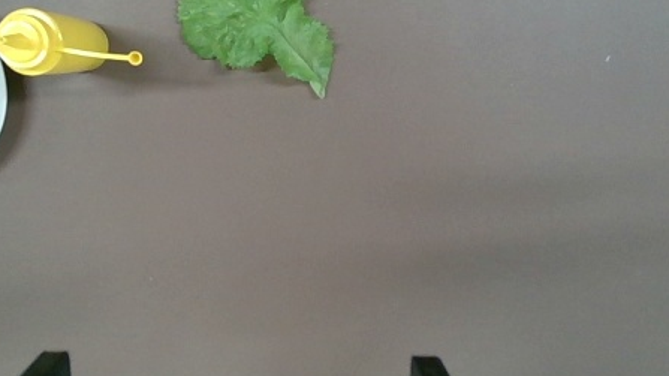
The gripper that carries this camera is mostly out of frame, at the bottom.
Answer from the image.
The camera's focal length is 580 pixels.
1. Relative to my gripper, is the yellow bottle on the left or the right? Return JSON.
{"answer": "left"}
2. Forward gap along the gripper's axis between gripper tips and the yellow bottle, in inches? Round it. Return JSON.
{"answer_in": 10}
